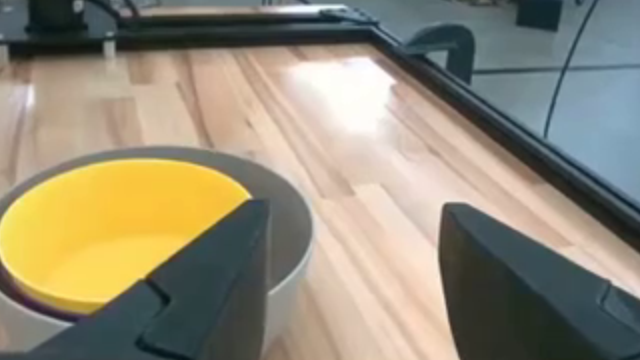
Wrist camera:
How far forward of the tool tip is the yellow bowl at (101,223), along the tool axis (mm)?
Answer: 218 millimetres
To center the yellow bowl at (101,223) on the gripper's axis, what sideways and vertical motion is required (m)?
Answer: left: 0.125 metres; down: 0.127 metres
